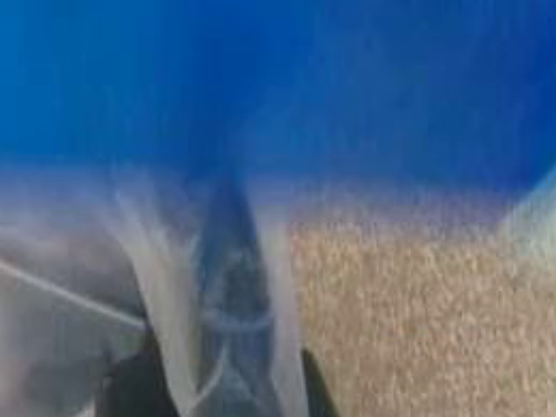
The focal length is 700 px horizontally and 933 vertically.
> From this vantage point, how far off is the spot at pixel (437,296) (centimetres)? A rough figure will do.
Around 33 centimetres.
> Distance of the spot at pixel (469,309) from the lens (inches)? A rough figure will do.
13 inches, roughly.
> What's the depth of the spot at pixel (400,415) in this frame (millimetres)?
It's 322 millimetres away.
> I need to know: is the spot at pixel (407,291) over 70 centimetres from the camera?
No.
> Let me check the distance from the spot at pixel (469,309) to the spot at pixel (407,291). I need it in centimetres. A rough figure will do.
About 3 centimetres.
